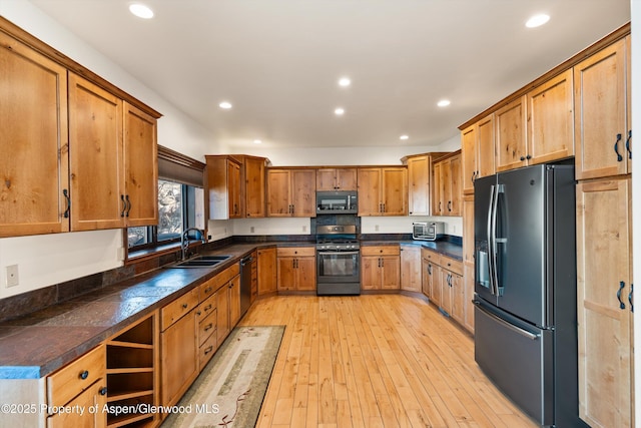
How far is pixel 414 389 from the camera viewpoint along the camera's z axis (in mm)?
2277

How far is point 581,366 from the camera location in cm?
173

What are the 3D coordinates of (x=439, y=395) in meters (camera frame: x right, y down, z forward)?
(0.96, 1.47, 2.21)

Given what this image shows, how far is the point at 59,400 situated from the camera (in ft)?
3.70

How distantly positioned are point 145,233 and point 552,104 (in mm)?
3811

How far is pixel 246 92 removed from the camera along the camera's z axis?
2.88 metres

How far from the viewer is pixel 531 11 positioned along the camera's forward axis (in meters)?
1.75

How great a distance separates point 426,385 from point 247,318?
96.1 inches

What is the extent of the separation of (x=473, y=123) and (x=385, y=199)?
2.50 metres

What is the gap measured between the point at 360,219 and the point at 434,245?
4.85 feet

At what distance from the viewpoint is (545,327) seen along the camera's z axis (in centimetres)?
180

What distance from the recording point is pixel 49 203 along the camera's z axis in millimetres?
1377

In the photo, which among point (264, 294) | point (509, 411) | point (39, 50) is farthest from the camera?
point (264, 294)

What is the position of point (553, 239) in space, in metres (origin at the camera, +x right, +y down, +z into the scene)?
(1.52, 0.16, 1.78)

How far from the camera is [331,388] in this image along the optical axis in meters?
2.30

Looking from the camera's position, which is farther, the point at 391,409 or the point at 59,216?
the point at 391,409

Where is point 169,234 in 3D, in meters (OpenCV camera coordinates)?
(-1.91, 0.25, 3.45)

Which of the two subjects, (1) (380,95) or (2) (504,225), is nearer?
(2) (504,225)

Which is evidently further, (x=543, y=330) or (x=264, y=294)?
(x=264, y=294)

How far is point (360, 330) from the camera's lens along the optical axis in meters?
3.42

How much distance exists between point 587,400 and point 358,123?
3530mm

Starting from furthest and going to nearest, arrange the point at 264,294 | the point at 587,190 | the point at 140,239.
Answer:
the point at 264,294, the point at 140,239, the point at 587,190

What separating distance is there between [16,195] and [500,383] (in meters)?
3.31
